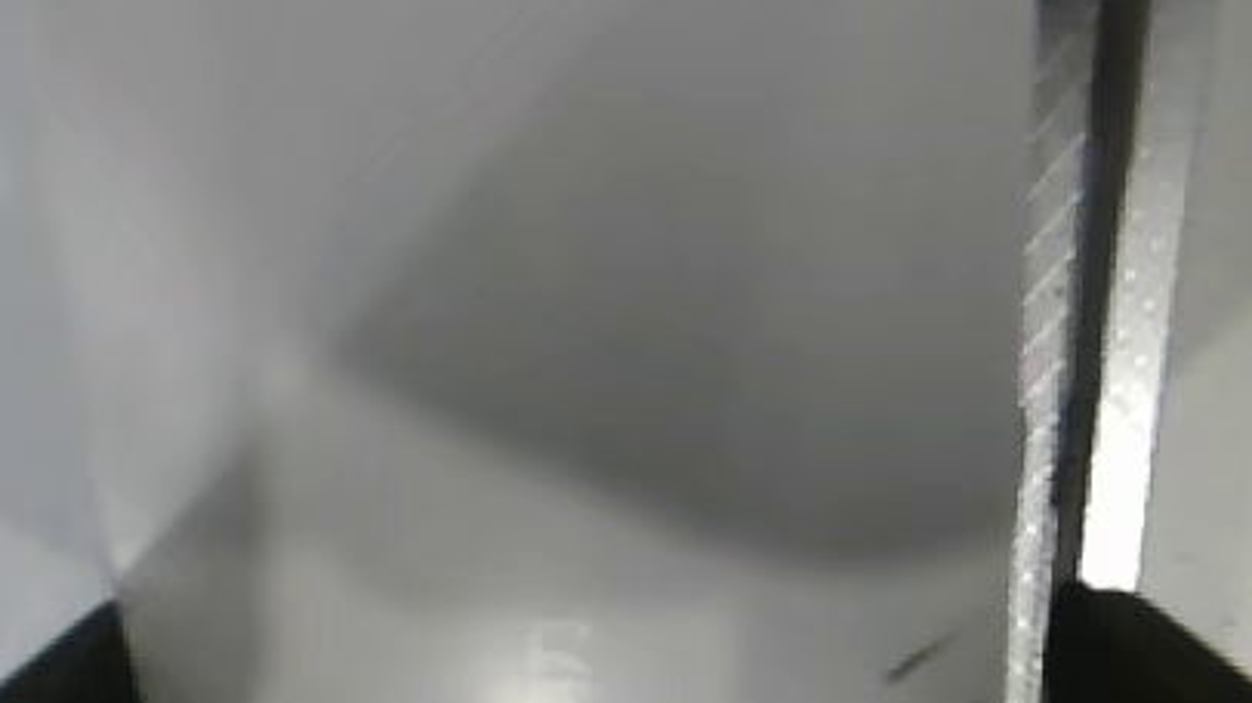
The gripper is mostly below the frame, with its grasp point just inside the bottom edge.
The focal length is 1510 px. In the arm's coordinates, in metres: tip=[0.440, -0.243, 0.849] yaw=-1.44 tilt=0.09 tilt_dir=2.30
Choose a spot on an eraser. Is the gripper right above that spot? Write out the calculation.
Eraser: at (556, 460)
Going straight down, the gripper lands at: (609, 689)
Offset right in the picture ≈ -0.003 m
Offset up in the picture ≈ 0.026 m
Picture right, in the arm's axes = (cos(yaw), sin(yaw)) = (cos(-1.44), sin(-1.44)) = (0.130, -0.991)
Picture up, in the arm's axes = (-sin(yaw), cos(yaw)) = (0.991, 0.130)
Move = offset right * picture right + offset up * picture up = -0.003 * (0.130, -0.991) + 0.026 * (0.991, 0.130) = (0.025, 0.006) m
Goal = tip + move = (0.440, -0.243) + (0.025, 0.006) = (0.465, -0.237) m
Distance to move = sqrt(0.025^2 + 0.006^2) = 0.026 m
Lined up (within 0.02 m)? 0.026 >= 0.02, so no
